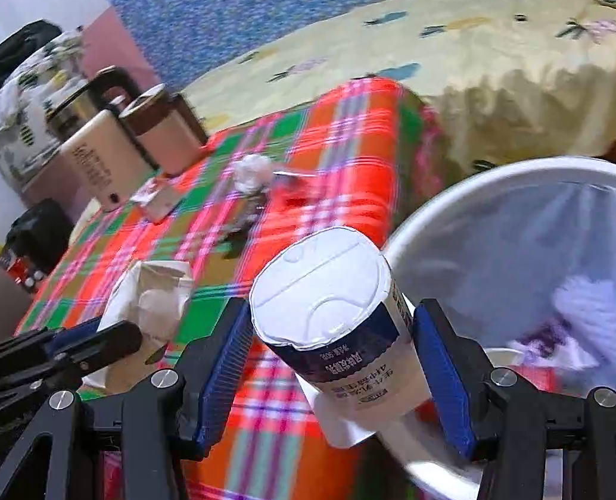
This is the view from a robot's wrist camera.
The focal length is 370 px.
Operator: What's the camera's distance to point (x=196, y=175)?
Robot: 0.517 metres
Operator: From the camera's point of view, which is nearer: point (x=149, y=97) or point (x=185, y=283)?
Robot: point (x=185, y=283)
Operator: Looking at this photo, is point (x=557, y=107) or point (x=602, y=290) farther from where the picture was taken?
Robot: point (x=557, y=107)
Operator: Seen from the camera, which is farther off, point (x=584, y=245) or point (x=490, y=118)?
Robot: point (x=490, y=118)
